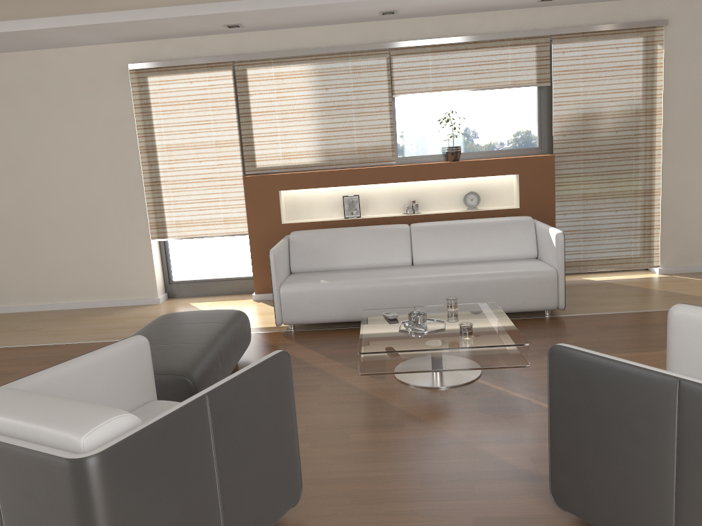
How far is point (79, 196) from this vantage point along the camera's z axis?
5.95 metres

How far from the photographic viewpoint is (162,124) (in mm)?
5764

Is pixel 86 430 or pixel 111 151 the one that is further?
pixel 111 151

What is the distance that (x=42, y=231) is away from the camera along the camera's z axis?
19.8ft

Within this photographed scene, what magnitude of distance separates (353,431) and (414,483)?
568 mm

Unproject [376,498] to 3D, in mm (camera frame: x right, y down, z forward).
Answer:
(102, 930, 2402)

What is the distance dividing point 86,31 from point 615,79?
4.64 metres

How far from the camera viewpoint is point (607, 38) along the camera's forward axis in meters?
5.44

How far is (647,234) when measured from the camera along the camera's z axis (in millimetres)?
5743

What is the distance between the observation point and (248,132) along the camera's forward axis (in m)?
5.74

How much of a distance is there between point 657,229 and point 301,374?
3.86 metres

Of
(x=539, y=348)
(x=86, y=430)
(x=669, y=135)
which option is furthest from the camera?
(x=669, y=135)

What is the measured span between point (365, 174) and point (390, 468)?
3.51 m

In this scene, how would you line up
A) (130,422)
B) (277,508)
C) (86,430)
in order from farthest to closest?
(277,508), (130,422), (86,430)

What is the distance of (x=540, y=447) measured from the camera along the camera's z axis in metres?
2.71

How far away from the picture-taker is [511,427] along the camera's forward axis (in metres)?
2.91

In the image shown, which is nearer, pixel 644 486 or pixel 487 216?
pixel 644 486

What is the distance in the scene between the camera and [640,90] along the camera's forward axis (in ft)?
18.1

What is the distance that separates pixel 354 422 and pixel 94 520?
171 cm

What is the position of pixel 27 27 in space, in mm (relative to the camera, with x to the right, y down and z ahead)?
(-2612, -1899, 4903)

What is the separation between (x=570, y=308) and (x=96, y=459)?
13.5 feet

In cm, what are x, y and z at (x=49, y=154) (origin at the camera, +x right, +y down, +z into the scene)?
(-292, -105, 589)
